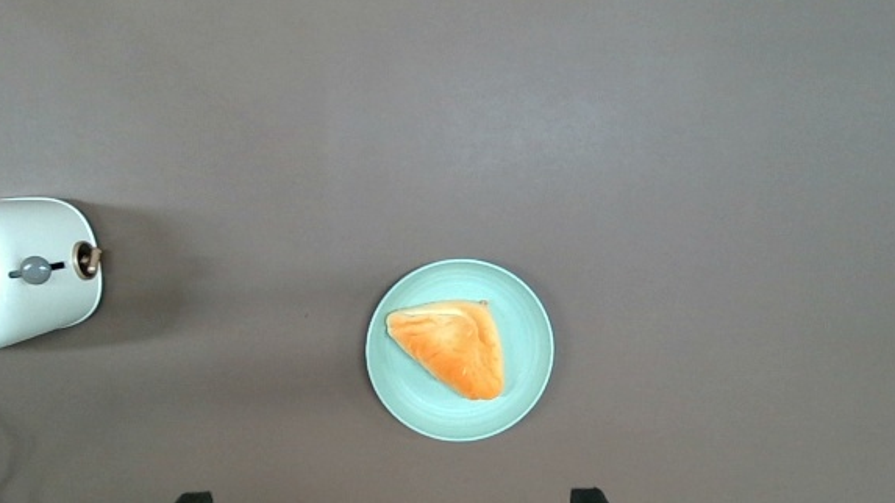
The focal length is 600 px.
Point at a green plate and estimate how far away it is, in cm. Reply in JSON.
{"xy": [420, 402], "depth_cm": 65.8}
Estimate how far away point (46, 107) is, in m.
0.618
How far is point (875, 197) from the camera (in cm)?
65.3
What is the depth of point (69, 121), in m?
0.621
